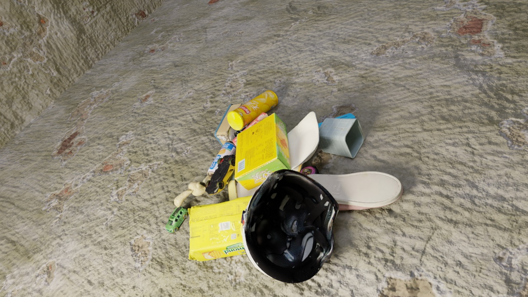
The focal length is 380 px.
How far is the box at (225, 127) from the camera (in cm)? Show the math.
Opposite edges: (230, 104), (221, 145)
Real size across the view ≈ 15.3 cm
Size in the image = √((230 - 221)² + (145 - 104)²) = 42 px
Depth = focal length × real size / size in the image = 380 × 15.3 / 42 = 138.4 cm
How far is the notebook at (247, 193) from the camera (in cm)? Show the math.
Opposite edges: (236, 189), (300, 170)
Real size across the view ≈ 20.3 cm
Size in the image = √((300 - 236)² + (189 - 170)²) = 67 px
Depth = focal length × real size / size in the image = 380 × 20.3 / 67 = 115.1 cm
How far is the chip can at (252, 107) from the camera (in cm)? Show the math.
Opposite edges: (229, 124), (276, 95)
Real size across the view ≈ 20.1 cm
Size in the image = √((276 - 229)² + (124 - 95)²) = 55 px
Depth = focal length × real size / size in the image = 380 × 20.1 / 55 = 138.9 cm
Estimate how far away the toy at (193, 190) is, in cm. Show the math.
Opposite edges: (174, 198), (209, 180)
Real size across the view ≈ 13.0 cm
Size in the image = √((209 - 174)² + (198 - 180)²) = 39 px
Depth = focal length × real size / size in the image = 380 × 13.0 / 39 = 126.7 cm
